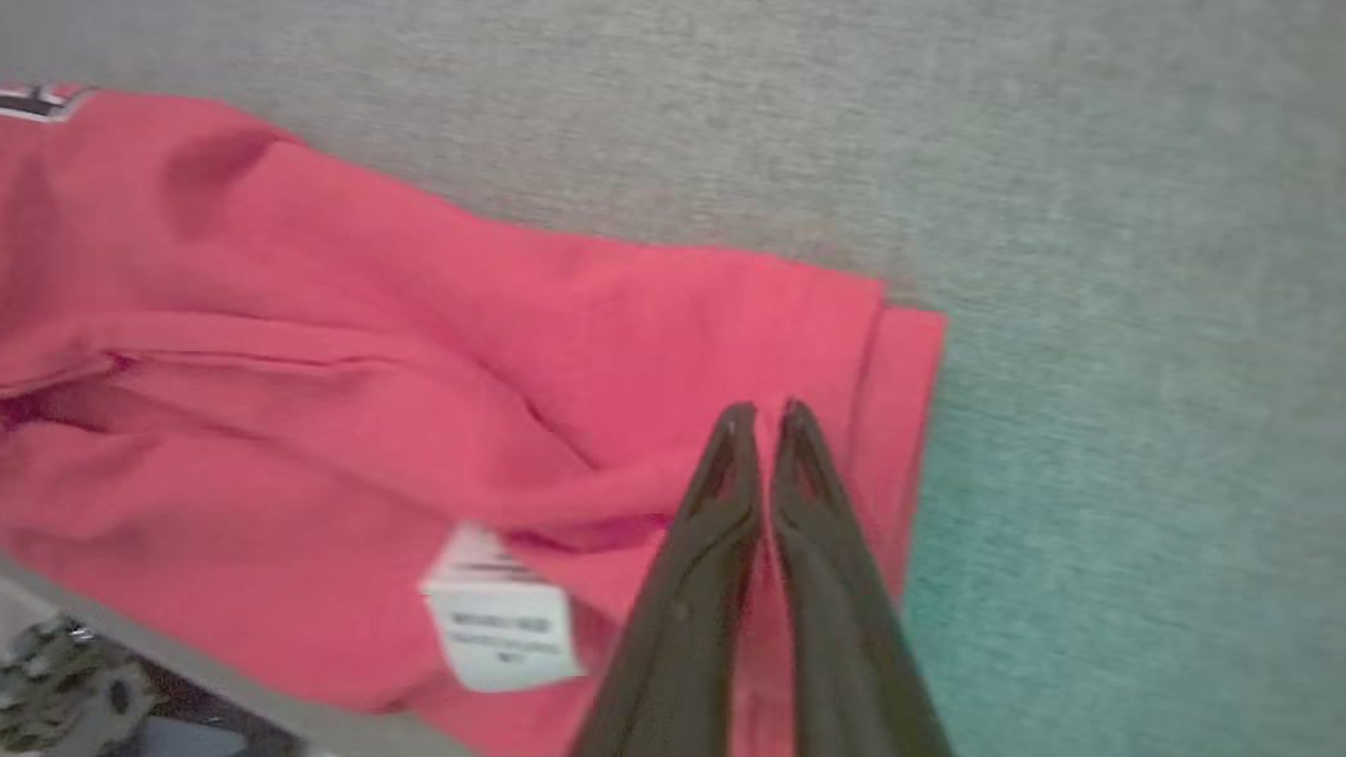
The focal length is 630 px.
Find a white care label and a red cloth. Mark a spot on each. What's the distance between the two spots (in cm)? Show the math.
White care label: at (502, 624), depth ≈ 11.1 cm
Red cloth: at (388, 372), depth ≈ 12.8 cm
Offset across the image ≈ 5.4 cm
Depth offset = 12.8 - 11.1 = 1.7 cm
Total distance = √(offset across the image² + depth offset²) = √(5.4² + 1.7²) = 5.7 cm
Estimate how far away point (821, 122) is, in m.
0.130
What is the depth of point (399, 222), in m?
0.134
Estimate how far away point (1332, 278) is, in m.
0.111
